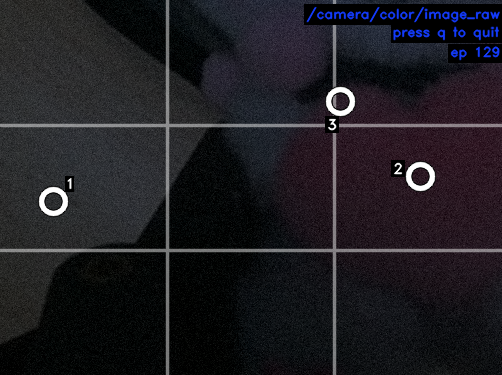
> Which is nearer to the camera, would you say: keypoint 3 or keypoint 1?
keypoint 3
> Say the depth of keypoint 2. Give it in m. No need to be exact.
about 0.06m
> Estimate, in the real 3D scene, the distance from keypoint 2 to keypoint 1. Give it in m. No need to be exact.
about 0.25m
